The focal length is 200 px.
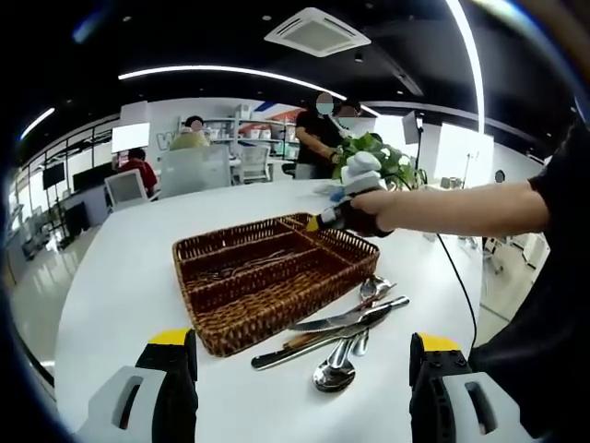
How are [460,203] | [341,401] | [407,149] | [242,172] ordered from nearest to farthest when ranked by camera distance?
[341,401]
[460,203]
[242,172]
[407,149]

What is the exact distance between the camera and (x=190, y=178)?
3.226ft

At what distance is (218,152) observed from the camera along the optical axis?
1.04 m

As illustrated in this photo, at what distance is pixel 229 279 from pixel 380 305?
23.6 centimetres

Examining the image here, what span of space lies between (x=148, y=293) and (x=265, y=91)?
494.9 cm

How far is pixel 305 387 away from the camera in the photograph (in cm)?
17.2

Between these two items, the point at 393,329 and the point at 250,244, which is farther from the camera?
the point at 250,244

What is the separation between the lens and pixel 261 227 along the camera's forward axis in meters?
0.46

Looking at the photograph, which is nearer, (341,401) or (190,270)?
(341,401)

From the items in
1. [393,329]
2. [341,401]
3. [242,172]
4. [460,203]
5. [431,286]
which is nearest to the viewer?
[341,401]

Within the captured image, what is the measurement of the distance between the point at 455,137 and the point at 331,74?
3.26 m

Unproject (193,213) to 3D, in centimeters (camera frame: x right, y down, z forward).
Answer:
(-40.7, -8.9, 61.6)

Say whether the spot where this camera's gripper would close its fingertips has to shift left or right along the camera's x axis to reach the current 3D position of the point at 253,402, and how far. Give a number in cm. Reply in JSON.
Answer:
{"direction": "left", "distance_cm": 5.3}

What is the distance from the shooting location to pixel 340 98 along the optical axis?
3.97m

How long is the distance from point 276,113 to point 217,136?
61.20 inches

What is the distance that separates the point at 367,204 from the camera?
30.5 cm

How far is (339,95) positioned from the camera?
3878mm

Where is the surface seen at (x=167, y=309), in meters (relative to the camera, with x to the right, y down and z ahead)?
(-0.221, 0.113, 0.238)

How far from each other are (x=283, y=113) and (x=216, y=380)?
5.21 metres

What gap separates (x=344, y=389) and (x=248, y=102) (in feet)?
16.62

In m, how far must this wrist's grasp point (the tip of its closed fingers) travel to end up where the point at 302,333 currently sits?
0.14

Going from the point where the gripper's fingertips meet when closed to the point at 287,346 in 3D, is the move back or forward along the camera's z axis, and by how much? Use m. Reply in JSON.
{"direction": "forward", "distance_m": 0.090}

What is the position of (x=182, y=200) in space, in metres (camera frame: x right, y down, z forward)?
(-0.565, -0.172, 0.749)

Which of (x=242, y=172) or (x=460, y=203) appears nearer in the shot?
(x=460, y=203)

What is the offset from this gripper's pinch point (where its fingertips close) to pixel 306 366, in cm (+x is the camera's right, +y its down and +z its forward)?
(0.3, 10.3, 7.3)

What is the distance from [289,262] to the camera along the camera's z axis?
0.33 meters

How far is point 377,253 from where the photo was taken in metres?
0.35
